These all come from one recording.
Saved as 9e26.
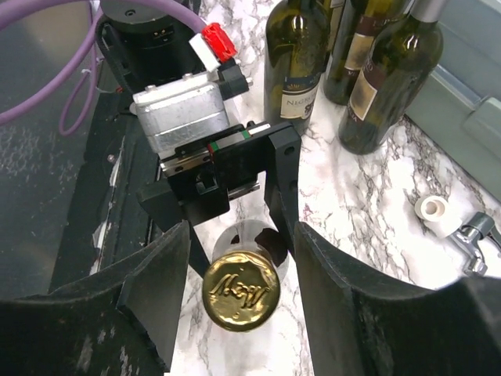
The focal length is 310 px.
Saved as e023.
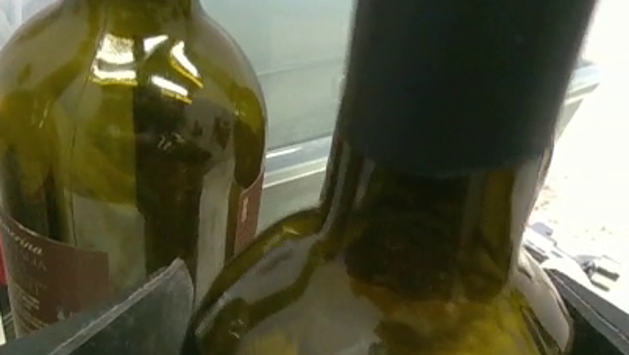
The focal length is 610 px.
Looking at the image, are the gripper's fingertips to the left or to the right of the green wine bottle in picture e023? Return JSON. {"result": "right"}
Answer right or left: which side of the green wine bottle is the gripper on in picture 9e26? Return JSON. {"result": "left"}
